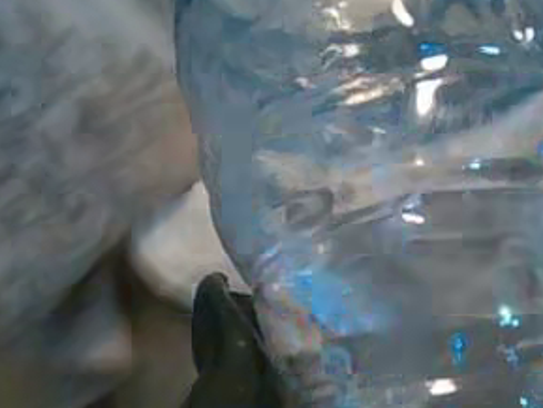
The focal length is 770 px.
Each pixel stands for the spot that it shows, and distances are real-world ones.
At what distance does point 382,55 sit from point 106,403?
0.571 m

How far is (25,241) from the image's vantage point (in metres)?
0.512

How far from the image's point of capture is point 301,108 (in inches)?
3.28

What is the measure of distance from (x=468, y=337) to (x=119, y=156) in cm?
52.8

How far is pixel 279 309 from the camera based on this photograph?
0.261 feet

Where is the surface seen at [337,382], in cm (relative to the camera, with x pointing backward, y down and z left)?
(-7.4, 1.8, -0.6)

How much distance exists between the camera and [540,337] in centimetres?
7.1

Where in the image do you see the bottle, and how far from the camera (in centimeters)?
[419, 303], 7.2 centimeters

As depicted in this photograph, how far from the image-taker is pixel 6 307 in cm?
50.6

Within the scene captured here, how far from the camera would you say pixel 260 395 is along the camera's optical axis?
0.251 ft

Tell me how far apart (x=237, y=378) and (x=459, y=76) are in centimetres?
3.9

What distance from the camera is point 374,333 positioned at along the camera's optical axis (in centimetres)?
7.3

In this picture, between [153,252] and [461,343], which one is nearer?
[461,343]

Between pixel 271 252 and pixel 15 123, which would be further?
pixel 15 123

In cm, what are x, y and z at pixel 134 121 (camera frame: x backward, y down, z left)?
(-60.8, -6.1, 10.1)

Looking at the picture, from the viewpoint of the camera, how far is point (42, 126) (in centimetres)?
53.5

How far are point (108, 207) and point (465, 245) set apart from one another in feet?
1.657
